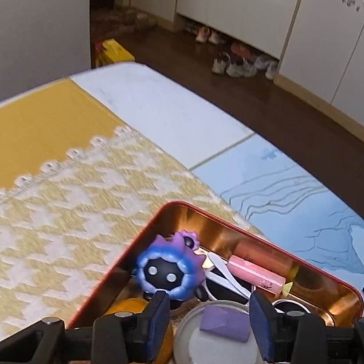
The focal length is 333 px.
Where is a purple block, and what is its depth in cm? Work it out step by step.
Location: (224, 323)
Edge pixels: (223, 338), (230, 308)
Apparent size = √((230 - 223)² + (338 - 308)²) = 31 px
Real size ≈ 2.3 cm
Distance from the camera = focal length × real size / apparent size = 333 × 2.3 / 31 = 24.7 cm
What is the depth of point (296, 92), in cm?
195.5
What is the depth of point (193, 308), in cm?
24.7
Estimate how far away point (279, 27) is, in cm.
176.2
